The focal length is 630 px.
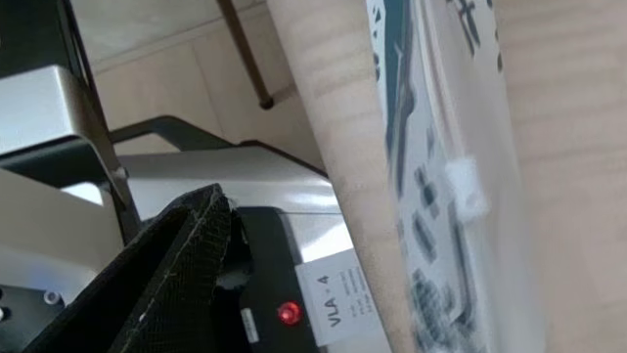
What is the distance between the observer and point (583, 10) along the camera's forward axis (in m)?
0.27

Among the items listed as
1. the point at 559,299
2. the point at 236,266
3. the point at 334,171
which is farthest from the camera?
the point at 236,266

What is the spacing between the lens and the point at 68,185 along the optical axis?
1.540 ft

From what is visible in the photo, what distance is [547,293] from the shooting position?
242 mm

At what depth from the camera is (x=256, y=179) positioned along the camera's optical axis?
807 mm

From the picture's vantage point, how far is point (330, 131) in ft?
0.94

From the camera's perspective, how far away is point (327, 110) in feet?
0.94

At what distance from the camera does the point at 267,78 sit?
112.4cm

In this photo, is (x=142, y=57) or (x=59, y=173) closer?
(x=59, y=173)

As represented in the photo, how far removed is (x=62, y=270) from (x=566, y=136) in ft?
0.92

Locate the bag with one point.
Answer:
[442, 199]

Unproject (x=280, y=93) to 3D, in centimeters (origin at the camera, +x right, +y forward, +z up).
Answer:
(-5.2, 112.4, 14.1)

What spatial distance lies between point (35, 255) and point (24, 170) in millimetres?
143

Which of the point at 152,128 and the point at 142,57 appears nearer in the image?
the point at 152,128

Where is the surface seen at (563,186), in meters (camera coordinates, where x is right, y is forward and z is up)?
(0.104, 0.251, -0.004)

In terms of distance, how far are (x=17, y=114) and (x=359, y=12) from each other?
0.29 m

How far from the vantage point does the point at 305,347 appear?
75.7cm

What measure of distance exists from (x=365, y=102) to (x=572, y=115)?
0.292 feet
